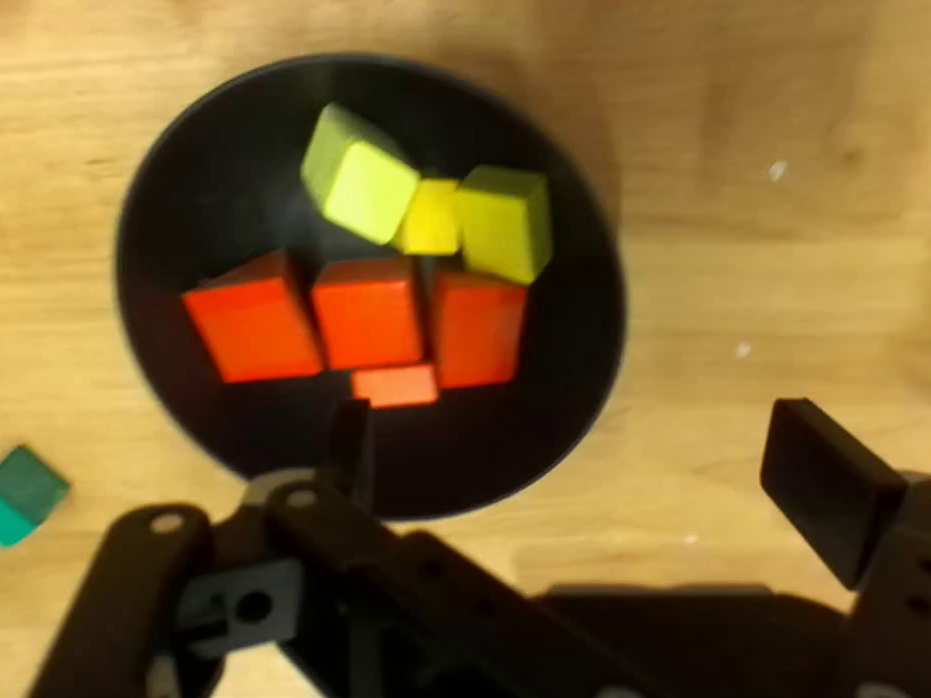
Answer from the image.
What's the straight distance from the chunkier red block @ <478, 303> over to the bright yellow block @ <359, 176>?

around 0.065 metres

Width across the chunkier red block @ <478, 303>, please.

around 0.033 metres

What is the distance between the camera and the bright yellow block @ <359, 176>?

around 0.242 metres

